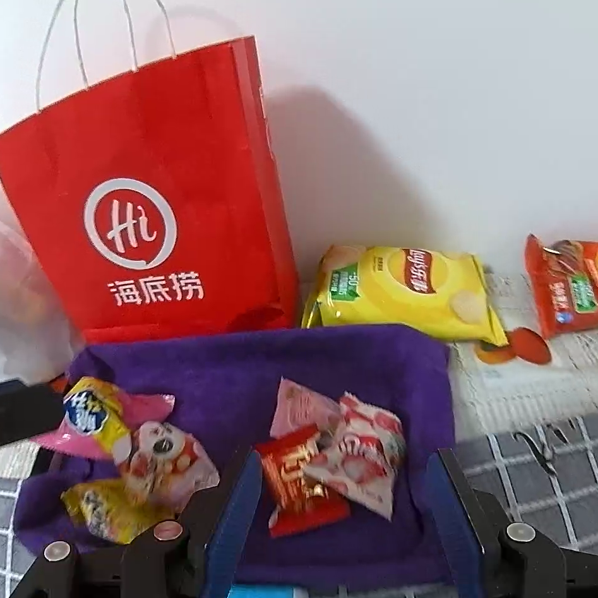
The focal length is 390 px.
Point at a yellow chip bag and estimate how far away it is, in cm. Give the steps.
Location: (436, 293)
Edge pixels: (316, 283), (487, 300)
Size in pixels = √((487 − 316)² + (300 − 283)²) = 172 px
Real size ≈ 16.6 cm
Distance = focal length × real size / size in pixels = 390 × 16.6 / 172 = 37.6 cm
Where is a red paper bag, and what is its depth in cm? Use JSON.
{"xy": [141, 188], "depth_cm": 23.4}
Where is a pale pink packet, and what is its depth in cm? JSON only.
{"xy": [362, 458], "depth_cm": 25.4}
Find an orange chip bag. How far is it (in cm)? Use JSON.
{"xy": [587, 285], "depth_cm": 35.7}
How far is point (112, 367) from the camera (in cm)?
34.6
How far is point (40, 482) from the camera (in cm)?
23.6
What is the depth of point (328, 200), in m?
0.384
